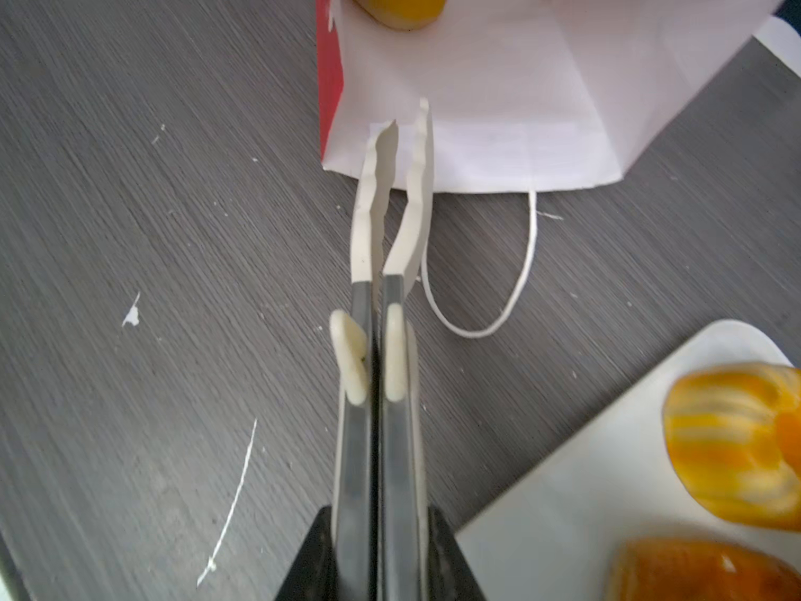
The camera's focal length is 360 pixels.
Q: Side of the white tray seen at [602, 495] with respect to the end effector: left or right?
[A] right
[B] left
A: A
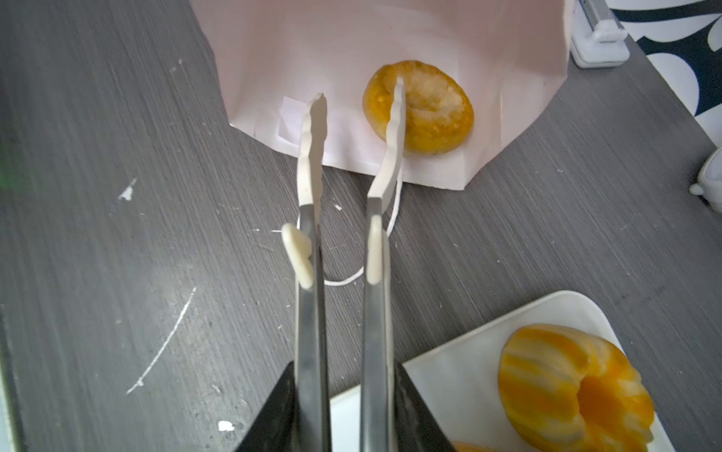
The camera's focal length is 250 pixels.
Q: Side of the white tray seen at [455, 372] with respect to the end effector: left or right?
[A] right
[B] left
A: A
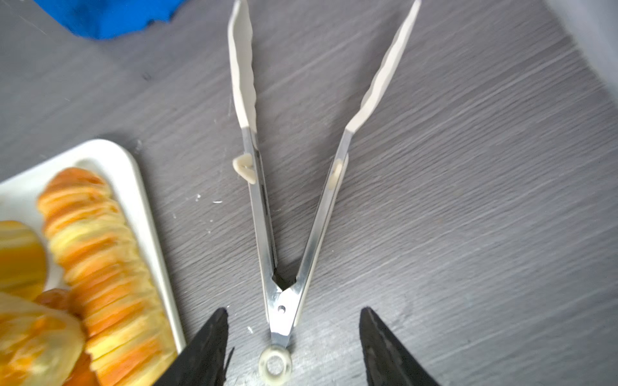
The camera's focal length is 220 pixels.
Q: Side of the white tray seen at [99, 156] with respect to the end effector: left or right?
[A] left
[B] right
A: A
